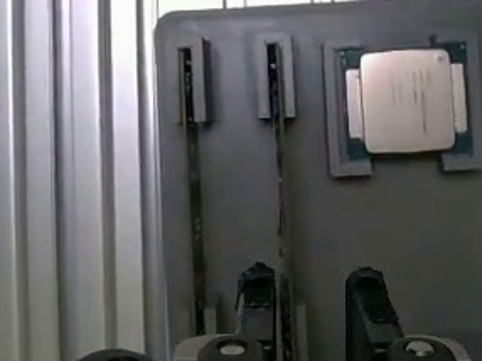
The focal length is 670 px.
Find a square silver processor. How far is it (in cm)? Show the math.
Location: (405, 83)
Endpoints: (405, 49), (411, 152)
Size in the image = √((411 - 405)² + (152 - 49)²) = 103 px
Actual size ≈ 4.2 cm
Distance = focal length × actual size / size in the image = 670 × 4.2 / 103 = 27.3 cm
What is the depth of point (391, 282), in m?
0.283
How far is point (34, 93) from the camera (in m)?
0.301
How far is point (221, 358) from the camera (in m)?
0.106
